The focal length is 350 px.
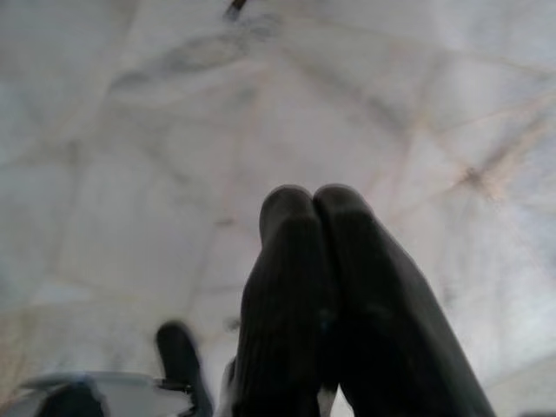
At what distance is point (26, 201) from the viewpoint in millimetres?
806

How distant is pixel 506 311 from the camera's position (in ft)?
1.923

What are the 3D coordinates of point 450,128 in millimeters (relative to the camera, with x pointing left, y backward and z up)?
(-310, -630, 140)

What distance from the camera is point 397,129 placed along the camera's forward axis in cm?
64.1

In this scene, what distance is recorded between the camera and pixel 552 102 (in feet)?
2.025

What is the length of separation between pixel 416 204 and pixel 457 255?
0.365ft

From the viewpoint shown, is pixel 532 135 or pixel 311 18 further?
pixel 311 18

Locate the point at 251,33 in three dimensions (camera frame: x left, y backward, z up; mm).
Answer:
(56, -714, 353)

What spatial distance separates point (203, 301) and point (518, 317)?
541 mm

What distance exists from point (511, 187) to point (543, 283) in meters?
0.169

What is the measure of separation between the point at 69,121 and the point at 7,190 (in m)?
0.219

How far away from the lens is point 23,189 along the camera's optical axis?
2.671 ft

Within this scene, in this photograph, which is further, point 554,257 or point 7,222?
point 7,222

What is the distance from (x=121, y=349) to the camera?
2.144 ft

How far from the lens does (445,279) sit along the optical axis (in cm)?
60.4

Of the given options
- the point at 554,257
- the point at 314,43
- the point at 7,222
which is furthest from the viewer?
the point at 7,222

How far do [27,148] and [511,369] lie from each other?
3.594 feet

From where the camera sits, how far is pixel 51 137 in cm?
82.4

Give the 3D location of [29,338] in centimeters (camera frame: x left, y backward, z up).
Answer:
(50.0, -69.6, -26.6)

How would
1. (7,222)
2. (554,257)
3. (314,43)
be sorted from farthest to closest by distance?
1. (7,222)
2. (314,43)
3. (554,257)

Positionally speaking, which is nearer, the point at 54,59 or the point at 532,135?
the point at 532,135

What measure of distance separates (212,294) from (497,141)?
58.1 centimetres

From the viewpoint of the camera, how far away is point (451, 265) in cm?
60.5
